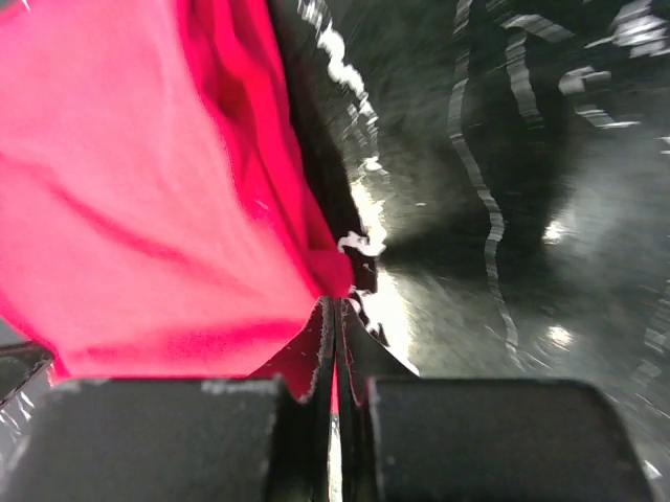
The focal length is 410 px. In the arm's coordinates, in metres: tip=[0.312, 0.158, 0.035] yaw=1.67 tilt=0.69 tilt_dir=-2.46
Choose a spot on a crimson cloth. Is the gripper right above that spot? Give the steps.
Crimson cloth: at (169, 250)
Going straight down, the gripper lands at: (362, 282)
Offset right in the picture: about -0.082 m
Offset up in the picture: about 0.011 m
Picture right, in the arm's axes = (cos(yaw), sin(yaw)) = (cos(1.67), sin(1.67)) = (-0.099, 0.995)
Picture up, in the arm's axes = (-sin(yaw), cos(yaw)) = (-0.995, -0.099)
Move = offset right * picture right + offset up * picture up = -0.082 * (-0.099, 0.995) + 0.011 * (-0.995, -0.099) = (-0.003, -0.083) m
New position = tip + move = (0.312, 0.158) + (-0.003, -0.083) = (0.309, 0.075) m
Length of the move = sqrt((-0.003)^2 + (-0.083)^2) = 0.083 m
Lined up (within 0.02 m)? 0.083 >= 0.02, so no
